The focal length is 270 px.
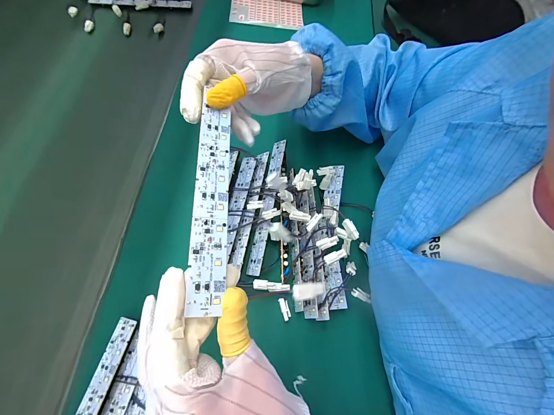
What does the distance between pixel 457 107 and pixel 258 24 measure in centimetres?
45.8

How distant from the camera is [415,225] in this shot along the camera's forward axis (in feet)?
0.78

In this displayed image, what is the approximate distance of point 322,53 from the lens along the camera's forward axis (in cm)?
29.6

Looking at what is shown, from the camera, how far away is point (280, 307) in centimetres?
32.0

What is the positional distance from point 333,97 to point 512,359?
0.28 m

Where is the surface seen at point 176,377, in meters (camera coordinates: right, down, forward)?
(-0.050, 0.084, 0.130)

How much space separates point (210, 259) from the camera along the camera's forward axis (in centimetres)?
17.3

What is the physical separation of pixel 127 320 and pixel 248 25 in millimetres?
570

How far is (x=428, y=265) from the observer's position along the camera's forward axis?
19.8 centimetres

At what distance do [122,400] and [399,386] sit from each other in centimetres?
27.0

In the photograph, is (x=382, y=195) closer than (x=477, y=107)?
No

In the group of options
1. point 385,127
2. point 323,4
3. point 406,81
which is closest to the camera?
point 406,81

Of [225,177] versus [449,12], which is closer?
[225,177]

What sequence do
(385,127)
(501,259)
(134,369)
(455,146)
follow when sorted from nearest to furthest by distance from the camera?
(501,259) < (455,146) < (134,369) < (385,127)

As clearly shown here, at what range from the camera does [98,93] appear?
45.2 cm

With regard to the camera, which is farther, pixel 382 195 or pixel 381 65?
pixel 381 65

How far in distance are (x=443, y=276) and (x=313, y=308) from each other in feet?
0.54

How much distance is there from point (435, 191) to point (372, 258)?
0.304 ft

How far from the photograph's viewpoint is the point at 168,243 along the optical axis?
0.34 meters

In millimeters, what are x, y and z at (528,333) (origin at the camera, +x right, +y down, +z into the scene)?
(139, 70, 147)

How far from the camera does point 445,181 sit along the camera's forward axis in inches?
8.71

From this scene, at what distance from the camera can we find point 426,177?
0.23 metres

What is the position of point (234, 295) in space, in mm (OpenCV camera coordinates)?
(-25, 52, 159)
